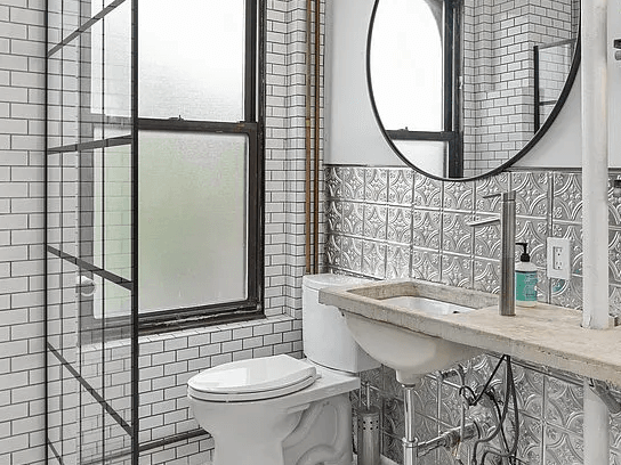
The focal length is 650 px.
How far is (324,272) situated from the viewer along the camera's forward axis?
300cm

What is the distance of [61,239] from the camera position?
214 centimetres

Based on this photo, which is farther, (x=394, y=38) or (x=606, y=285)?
(x=394, y=38)

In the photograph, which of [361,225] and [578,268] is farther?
[361,225]

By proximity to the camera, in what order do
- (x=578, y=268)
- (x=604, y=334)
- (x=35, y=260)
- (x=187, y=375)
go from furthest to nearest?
1. (x=187, y=375)
2. (x=35, y=260)
3. (x=578, y=268)
4. (x=604, y=334)

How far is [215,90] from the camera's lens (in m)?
2.85

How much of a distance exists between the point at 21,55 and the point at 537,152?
5.79 ft

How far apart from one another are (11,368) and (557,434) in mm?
1800

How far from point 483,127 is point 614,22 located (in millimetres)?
560

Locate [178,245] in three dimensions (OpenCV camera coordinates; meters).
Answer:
(-0.55, 0.05, 2.78)

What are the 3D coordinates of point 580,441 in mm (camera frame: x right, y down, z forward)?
(794, 609, 1909)

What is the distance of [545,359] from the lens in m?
1.47

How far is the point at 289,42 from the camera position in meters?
2.96

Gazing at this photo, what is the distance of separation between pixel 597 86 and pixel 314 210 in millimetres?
1576

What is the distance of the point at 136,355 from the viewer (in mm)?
1564

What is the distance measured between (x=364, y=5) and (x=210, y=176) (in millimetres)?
992

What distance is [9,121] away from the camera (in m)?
2.23

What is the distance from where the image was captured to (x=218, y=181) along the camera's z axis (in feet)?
9.45

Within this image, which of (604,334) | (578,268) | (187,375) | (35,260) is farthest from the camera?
(187,375)

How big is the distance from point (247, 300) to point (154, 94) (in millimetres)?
1000

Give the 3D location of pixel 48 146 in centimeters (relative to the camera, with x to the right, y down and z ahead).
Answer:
(-91, -30, 227)

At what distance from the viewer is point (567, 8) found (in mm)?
1912
